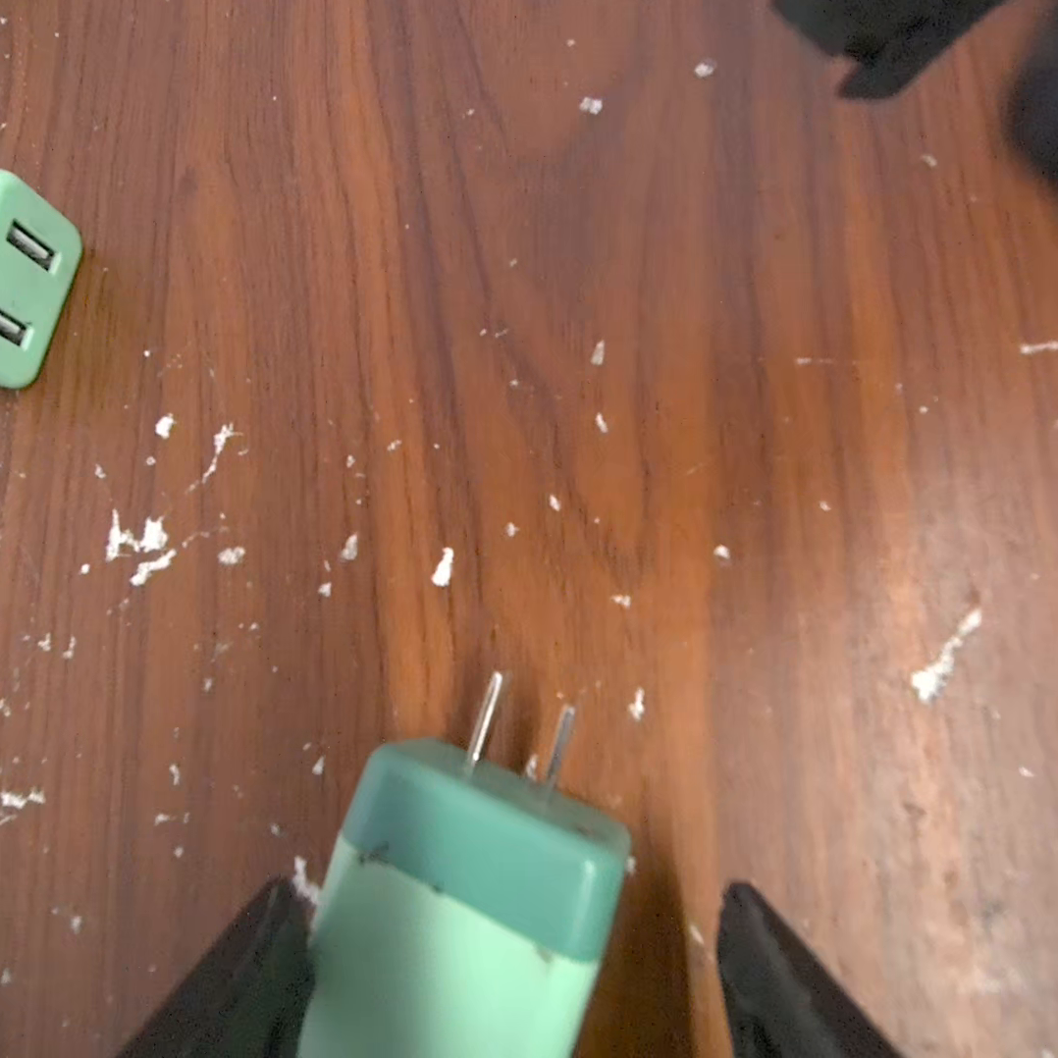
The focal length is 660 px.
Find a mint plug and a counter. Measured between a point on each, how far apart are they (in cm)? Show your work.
Mint plug: at (464, 901), depth ≈ 9.2 cm
Counter: at (577, 287), depth ≈ 13.8 cm
Gap in the image plane ≈ 9.7 cm
Depth gap = 13.8 − 9.2 = 4.6 cm
Distance = √(gap in the image plane² + depth gap²) = √(9.7² + 4.6²) = 10.7 cm
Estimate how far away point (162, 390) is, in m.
0.149
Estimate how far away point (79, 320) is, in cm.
15.7
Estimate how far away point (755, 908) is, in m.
0.085
